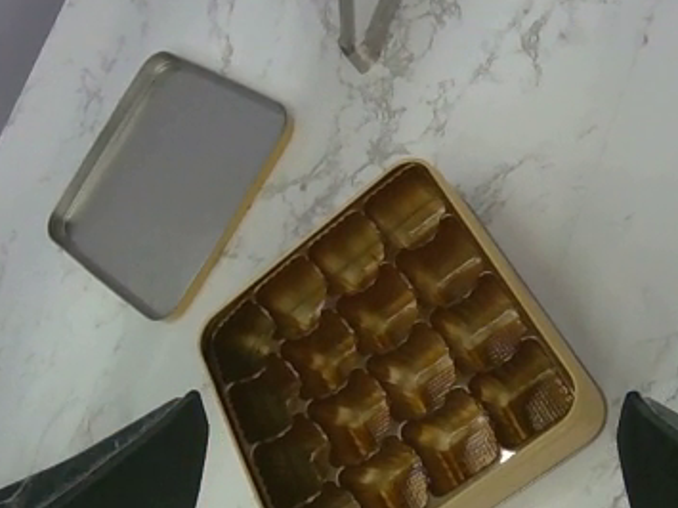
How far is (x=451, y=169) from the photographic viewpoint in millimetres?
480

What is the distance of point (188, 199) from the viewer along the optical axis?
0.59 metres

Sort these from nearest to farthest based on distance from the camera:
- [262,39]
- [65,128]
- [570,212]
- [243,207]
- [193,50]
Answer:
[570,212] → [243,207] → [262,39] → [193,50] → [65,128]

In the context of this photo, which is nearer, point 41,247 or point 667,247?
point 667,247

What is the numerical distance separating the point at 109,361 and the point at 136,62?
0.27 m

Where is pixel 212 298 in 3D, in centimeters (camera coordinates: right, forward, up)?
(-8.9, 54.8, -3.3)

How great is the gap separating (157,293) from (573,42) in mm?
344

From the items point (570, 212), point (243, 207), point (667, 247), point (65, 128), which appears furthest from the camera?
point (65, 128)

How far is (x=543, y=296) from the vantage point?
0.42 meters

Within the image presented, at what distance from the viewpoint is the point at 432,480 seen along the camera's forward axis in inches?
14.33

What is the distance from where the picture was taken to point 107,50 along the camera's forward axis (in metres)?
0.72

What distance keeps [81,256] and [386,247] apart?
30.6 cm

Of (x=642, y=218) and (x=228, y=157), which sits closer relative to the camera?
(x=642, y=218)

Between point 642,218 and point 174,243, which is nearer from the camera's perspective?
point 642,218

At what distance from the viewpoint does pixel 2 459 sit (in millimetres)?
609

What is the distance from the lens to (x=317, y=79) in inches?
22.39

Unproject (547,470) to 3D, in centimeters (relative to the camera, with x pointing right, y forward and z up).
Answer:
(11.0, 37.8, -11.4)

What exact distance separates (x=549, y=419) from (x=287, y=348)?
15.4 centimetres

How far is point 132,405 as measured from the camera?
554mm

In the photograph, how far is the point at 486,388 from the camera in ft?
1.25

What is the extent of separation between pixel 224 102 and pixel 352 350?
0.27 m

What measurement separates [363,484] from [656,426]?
290 millimetres

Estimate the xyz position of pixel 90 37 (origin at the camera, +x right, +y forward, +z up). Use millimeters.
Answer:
(-231, 744, 202)
